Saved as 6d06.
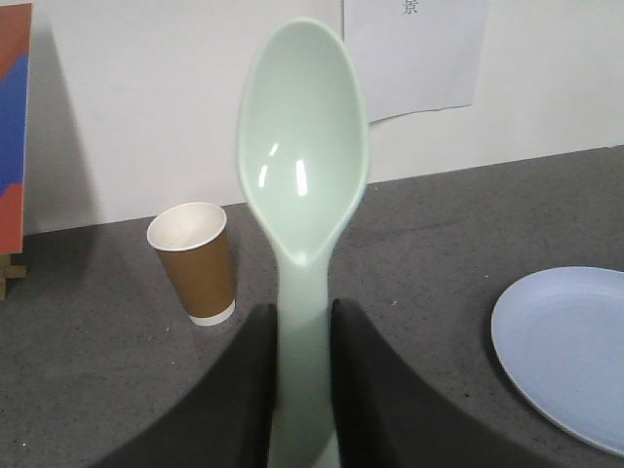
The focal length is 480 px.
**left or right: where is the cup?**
left

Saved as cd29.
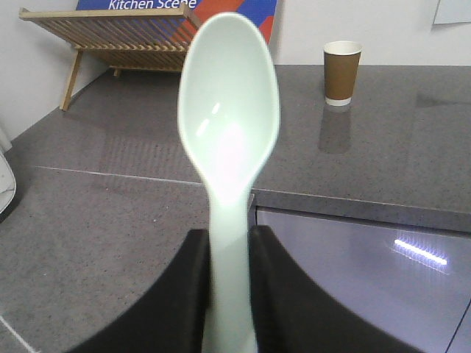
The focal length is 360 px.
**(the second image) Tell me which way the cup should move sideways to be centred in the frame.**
left

